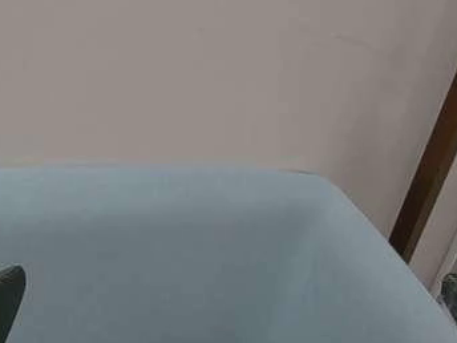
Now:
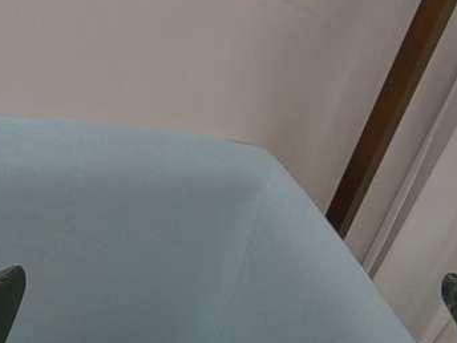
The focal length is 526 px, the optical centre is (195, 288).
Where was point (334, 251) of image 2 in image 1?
[396, 274]
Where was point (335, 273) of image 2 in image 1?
[397, 294]
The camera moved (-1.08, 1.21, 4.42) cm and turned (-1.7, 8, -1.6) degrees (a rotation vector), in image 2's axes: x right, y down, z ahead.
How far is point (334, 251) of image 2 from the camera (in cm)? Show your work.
Same point in image 1: (396, 274)
Lens distortion: small
Corrected for the turn = (396, 274) rotated by (1.7, -8, 1.6) degrees = (316, 264)
Shift in x = 316 - 334 = -18 px
Pixels from centre = 316 - 195 = 121 px
Depth = (focal length * move right - pixels from centre * move ahead) / shift = (526 * (-1.08) - 121 * 4.42) / (-18) = (-568.08 - 534.82) / (-18) = -1102.9 / (-18) = 61.3 cm
